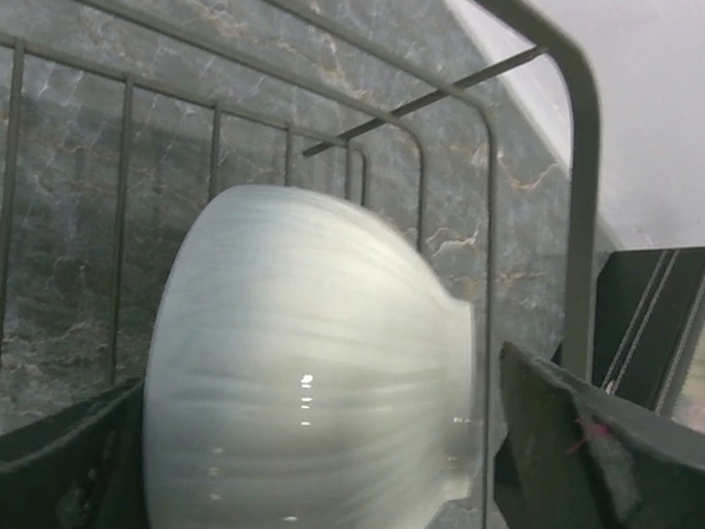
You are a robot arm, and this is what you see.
lens-to-point (292, 422) distance - 0.093 meters
closer one (point (276, 271), point (522, 13)) - point (276, 271)
estimated depth of point (558, 510) - 0.103 meters
point (292, 422) to point (626, 245) dist - 0.466 meters
